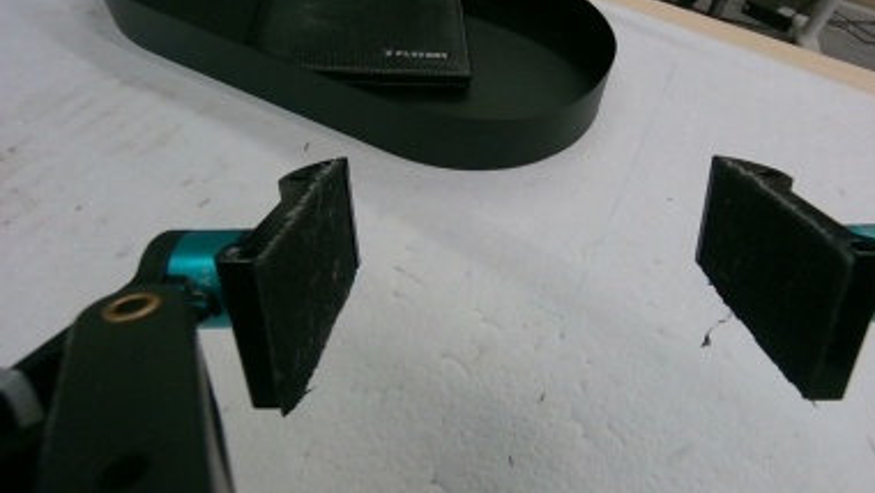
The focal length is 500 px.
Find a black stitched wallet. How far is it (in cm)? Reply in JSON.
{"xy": [367, 26], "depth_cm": 26.8}
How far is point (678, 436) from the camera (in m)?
0.16
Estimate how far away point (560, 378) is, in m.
0.17
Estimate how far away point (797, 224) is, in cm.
8.4
